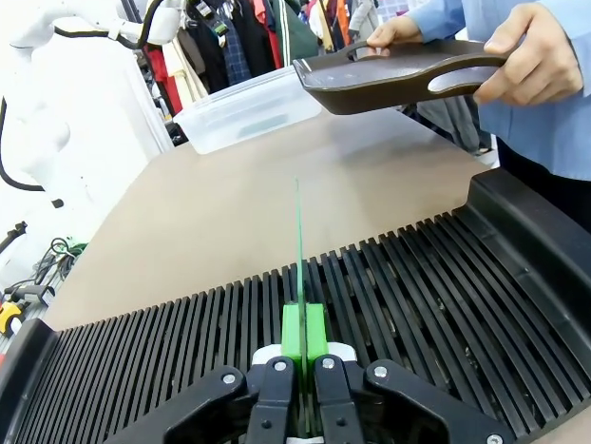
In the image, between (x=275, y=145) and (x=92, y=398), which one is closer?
(x=92, y=398)

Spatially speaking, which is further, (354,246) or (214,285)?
(214,285)

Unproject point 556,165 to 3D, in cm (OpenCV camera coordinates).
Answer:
(31.3, -6.9, 32.4)

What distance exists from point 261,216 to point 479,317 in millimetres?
265

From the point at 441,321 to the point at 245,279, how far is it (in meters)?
0.156

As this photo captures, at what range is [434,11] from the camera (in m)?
0.478

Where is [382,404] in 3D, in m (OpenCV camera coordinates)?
(0.027, 0.056, 0.092)

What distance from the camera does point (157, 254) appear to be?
39.4 cm

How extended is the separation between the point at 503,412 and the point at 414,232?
159 millimetres

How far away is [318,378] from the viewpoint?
0.097m

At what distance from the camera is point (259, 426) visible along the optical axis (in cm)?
7.6

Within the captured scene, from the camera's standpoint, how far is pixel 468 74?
0.261 meters

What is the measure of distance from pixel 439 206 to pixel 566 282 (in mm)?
153

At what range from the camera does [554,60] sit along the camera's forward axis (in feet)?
0.660

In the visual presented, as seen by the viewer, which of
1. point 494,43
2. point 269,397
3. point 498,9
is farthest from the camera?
point 498,9

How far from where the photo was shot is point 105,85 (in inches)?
62.24

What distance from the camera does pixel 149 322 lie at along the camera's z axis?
0.257 metres

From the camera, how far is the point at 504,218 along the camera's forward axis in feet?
0.678

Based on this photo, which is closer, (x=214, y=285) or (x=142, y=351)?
(x=142, y=351)

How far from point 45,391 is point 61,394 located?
30 mm

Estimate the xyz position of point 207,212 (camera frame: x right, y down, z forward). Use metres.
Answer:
(-0.118, -0.013, 0.453)

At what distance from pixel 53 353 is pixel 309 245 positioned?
0.272 m

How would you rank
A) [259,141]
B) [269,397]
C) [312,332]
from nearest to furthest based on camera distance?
[269,397] → [312,332] → [259,141]
